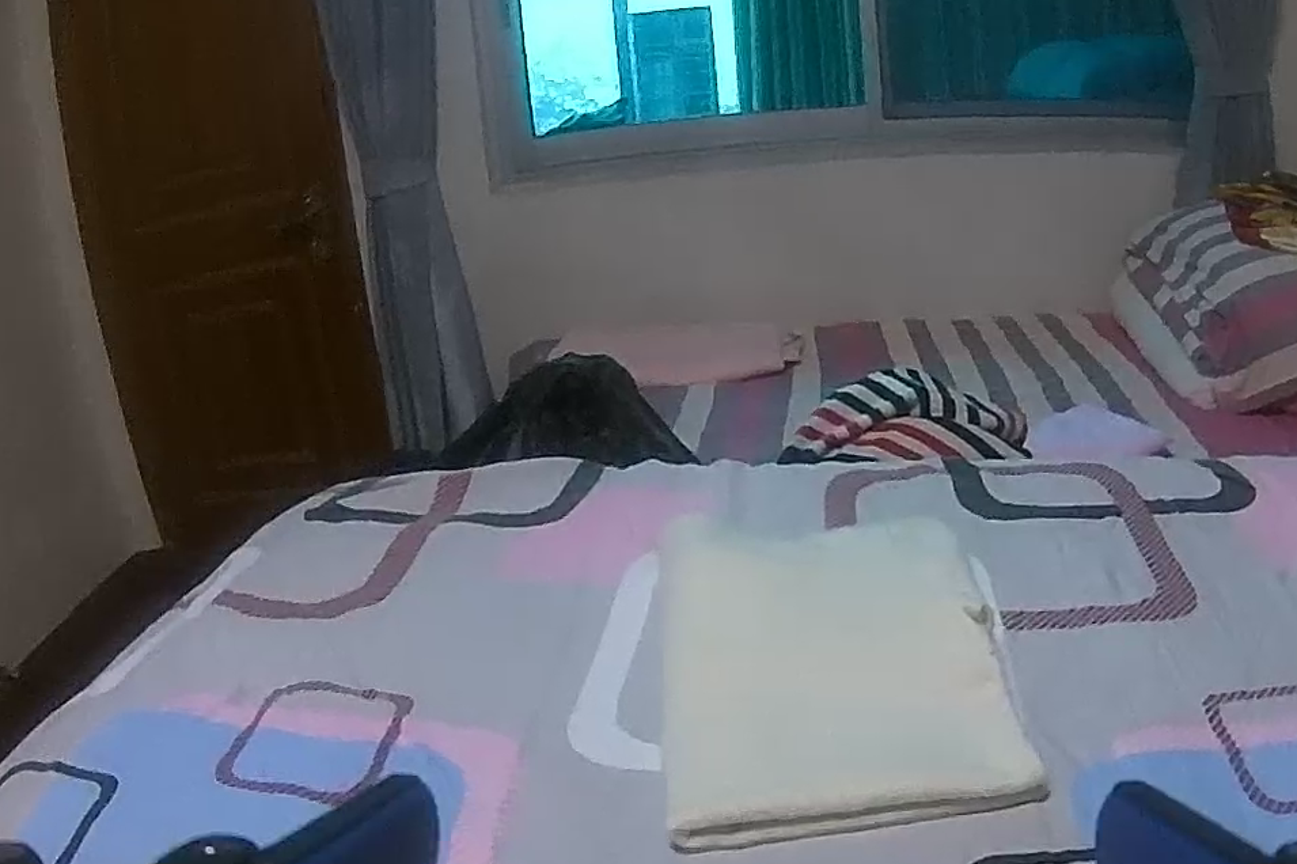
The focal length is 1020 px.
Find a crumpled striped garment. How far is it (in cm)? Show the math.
Location: (907, 420)
Edges: (808, 416), (1021, 415)
Size in the image = sqrt((1021 - 808)^2 + (416 - 415)^2) = 213 px
True size ≈ 29.5 cm
Depth = focal length * true size / size in the image = 1020 * 29.5 / 213 = 141.3 cm
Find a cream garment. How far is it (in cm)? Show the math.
Location: (838, 675)
Edges: (663, 696), (996, 648)
Size in the image = sqrt((996 - 663)^2 + (696 - 648)^2) = 336 px
True size ≈ 18.6 cm
Depth = focal length * true size / size in the image = 1020 * 18.6 / 336 = 56.5 cm
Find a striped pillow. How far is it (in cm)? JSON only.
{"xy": [1288, 303], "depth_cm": 159.3}
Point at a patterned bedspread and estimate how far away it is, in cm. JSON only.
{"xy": [1275, 602], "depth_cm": 62.7}
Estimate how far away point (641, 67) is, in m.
2.16
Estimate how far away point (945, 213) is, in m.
2.20
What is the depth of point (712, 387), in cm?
195.0
